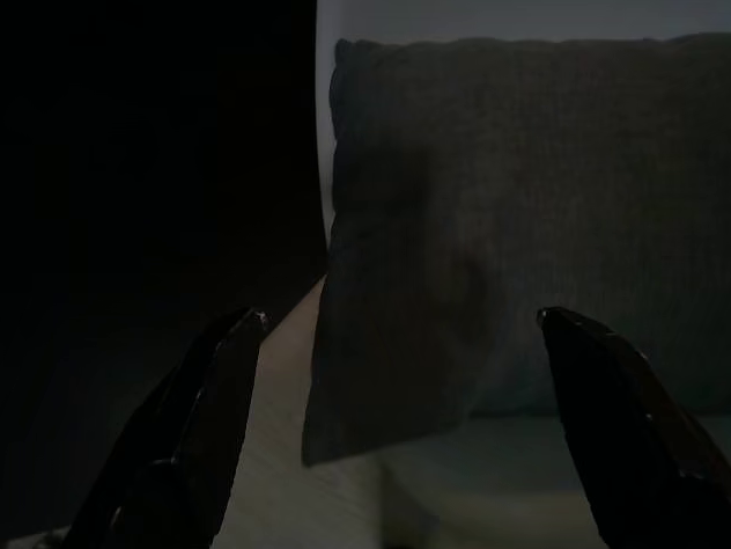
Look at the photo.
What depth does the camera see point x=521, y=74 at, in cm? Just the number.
24.2
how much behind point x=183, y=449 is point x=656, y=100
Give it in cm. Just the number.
16.7
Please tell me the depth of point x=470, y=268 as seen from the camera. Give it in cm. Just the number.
21.5
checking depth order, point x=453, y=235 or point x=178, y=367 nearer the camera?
point x=178, y=367
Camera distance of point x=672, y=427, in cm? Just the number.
7.0
